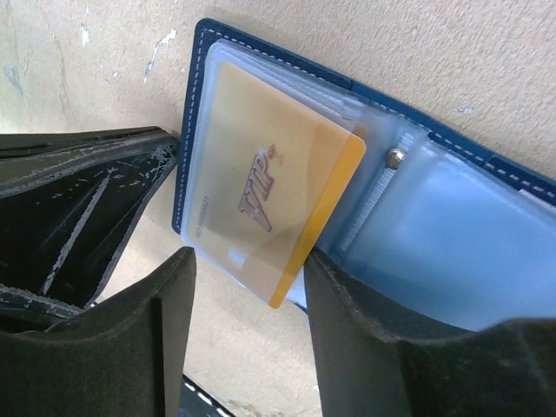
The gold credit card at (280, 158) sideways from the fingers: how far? Right 1.0 centimeters
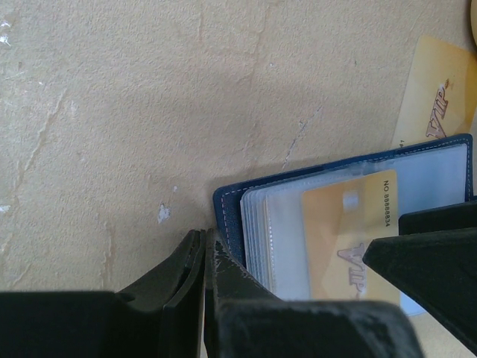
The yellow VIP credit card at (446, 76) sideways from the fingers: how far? Right 13.3 centimeters
